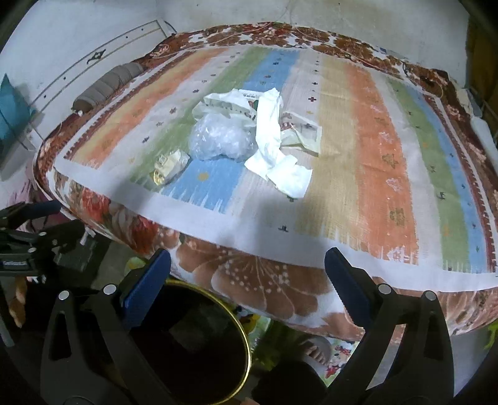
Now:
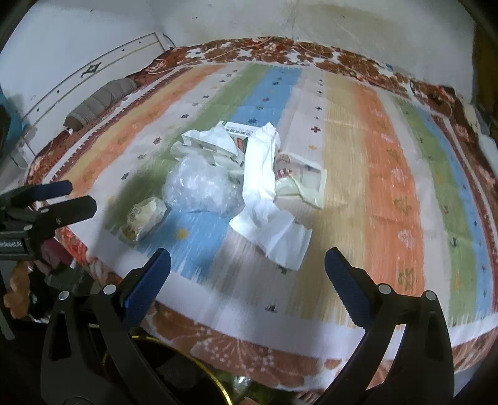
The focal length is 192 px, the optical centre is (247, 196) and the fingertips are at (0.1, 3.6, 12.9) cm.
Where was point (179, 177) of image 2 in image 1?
[204, 126]
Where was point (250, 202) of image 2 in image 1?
[262, 145]
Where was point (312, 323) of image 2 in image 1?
[319, 239]
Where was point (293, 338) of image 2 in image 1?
[304, 253]
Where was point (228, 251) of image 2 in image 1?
[244, 186]
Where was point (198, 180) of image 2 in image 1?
[219, 129]
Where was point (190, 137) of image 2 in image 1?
[211, 98]
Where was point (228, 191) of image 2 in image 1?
[244, 137]
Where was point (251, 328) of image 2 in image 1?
[267, 245]
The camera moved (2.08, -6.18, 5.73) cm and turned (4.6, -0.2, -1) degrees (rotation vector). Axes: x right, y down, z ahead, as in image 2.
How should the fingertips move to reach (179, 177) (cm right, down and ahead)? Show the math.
In image 1: (204, 126)
Lens distortion: too large to triangulate
Depth: about 24.2 cm
Right of the camera: about -8.9 cm
Down from the camera: about -2.6 cm
From the fingertips = (right, down, depth) - fingertips = (-8.9, -2.6, 24.2) - (0.1, 3.6, 12.9) = (-9.0, -6.2, 11.3) cm
Between the fingers? no
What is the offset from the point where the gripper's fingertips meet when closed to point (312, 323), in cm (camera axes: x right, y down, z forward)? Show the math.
In image 1: (319, 239)
Lens distortion: too large to triangulate
Depth: about 16.7 cm
Right of the camera: about 7.2 cm
Down from the camera: about 13.9 cm
From the fingertips = (right, down, depth) - fingertips = (7.2, 13.9, 16.7) - (0.1, 3.6, 12.9) = (7.1, 10.3, 3.8) cm
Between the fingers? no
